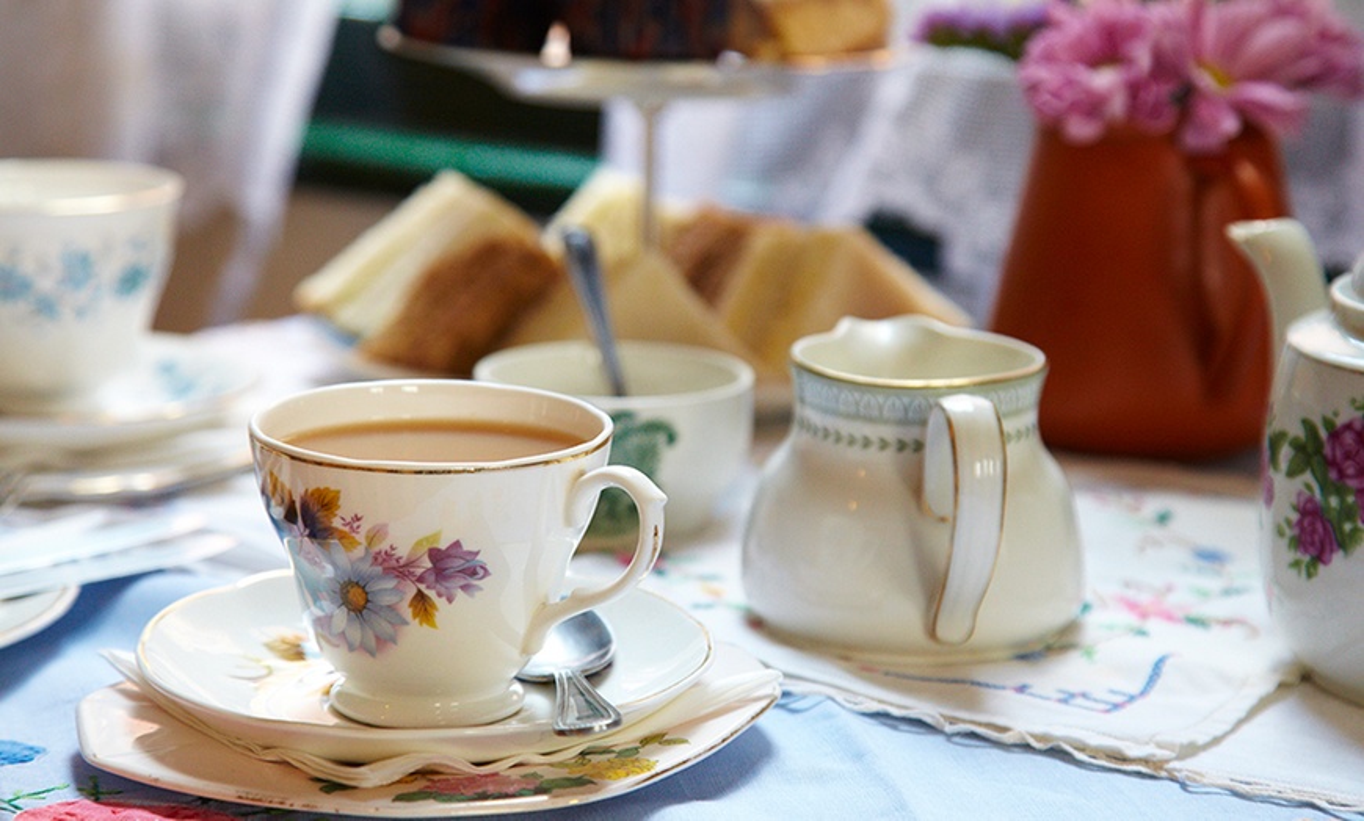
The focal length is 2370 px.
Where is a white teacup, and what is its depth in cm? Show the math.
Position in the image: (439, 536)
Opposite edges: (282, 539), (662, 524)
Size in the image = sqrt((662 - 282)^2 + (539 - 524)^2) = 380 px
True size: about 9.4 cm
Distance from the camera = focal length * true size / size in the image = 2370 * 9.4 / 380 = 58.6 cm
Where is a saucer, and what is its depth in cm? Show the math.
Position in the image: (289, 679)
Opposite edges: (138, 665), (693, 679)
Size in the image = sqrt((693 - 138)^2 + (679 - 665)^2) = 555 px
True size: about 14.1 cm
Distance from the camera = focal length * true size / size in the image = 2370 * 14.1 / 555 = 60.2 cm
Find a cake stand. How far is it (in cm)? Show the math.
Position in the image: (627, 86)
Opposite edges: (383, 44), (891, 63)
Size in the image = sqrt((891 - 383)^2 + (63 - 44)^2) = 508 px
True size: about 19.1 cm
Distance from the camera = focal length * true size / size in the image = 2370 * 19.1 / 508 = 89.1 cm
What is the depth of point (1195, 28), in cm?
81.1
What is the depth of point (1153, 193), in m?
0.829
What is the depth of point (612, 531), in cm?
75.2
